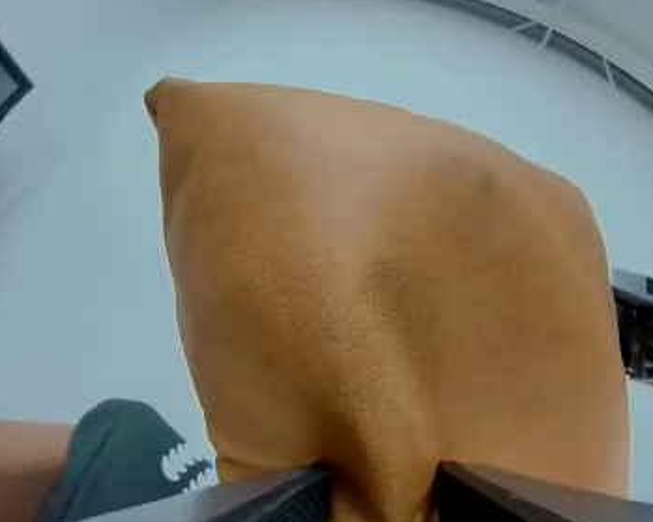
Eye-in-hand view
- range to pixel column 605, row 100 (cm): 85.0
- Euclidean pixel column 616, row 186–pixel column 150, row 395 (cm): 138.8
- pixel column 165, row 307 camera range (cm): 59.6
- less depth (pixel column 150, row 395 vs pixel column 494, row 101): pixel column 150, row 395
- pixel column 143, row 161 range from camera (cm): 85.6
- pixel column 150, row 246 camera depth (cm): 68.6
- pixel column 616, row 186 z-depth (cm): 63.0
